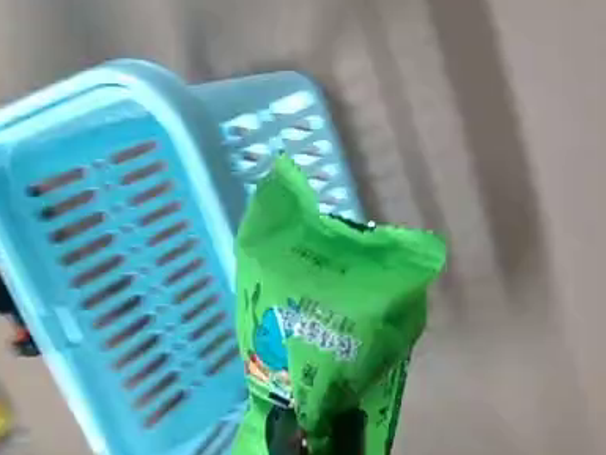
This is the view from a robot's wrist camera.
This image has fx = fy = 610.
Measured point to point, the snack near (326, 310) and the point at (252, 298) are 23 millimetres apart.
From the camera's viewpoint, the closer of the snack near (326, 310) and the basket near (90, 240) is the snack.
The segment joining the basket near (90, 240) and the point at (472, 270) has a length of 302 millimetres.
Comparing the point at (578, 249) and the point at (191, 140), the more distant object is the point at (578, 249).
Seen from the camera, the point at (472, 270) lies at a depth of 463 millimetres.
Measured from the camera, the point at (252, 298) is 151 millimetres away.
